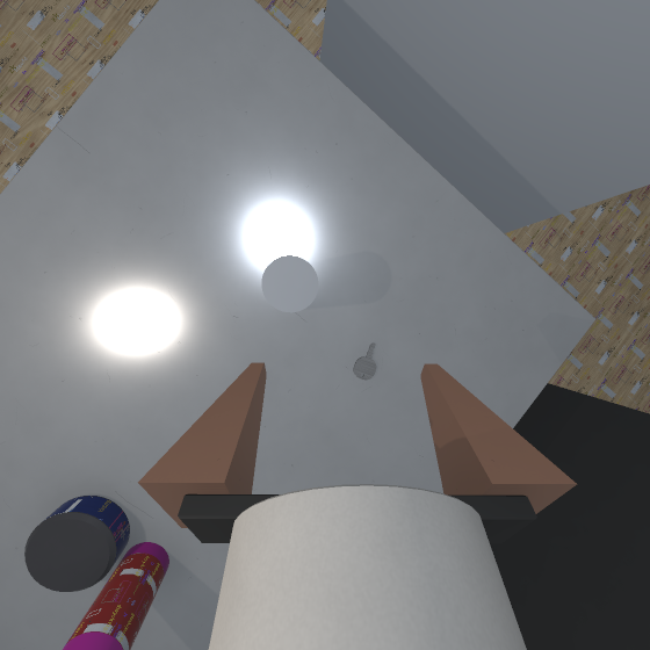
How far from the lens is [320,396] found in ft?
1.155

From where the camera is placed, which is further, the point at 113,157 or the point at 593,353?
the point at 593,353

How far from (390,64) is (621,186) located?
488mm

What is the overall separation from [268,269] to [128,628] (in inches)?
13.35

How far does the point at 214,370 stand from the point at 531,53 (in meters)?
0.636

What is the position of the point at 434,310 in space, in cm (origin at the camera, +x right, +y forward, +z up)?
(13.4, 36.2, 1.8)

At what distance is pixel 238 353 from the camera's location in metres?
0.337

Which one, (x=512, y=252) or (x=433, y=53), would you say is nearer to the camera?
(x=512, y=252)

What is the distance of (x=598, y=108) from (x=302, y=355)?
57.2 cm

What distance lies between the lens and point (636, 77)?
0.388 meters

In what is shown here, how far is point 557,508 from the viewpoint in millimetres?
554

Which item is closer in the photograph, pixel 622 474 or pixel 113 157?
pixel 113 157

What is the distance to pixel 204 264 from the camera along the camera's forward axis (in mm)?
327

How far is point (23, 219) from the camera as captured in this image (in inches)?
11.94

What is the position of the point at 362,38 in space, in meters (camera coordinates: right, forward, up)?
(0.076, 0.599, 0.578)

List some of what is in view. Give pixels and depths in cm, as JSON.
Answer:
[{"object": "bottle", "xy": [122, 601], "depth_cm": 27.3}, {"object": "key", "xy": [366, 365], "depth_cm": 35.3}, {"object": "cylinder", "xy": [289, 283], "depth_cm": 25.7}, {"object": "can", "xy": [77, 543], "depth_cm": 29.7}]

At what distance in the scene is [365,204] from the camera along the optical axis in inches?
13.51

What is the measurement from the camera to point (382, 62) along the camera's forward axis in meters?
0.614
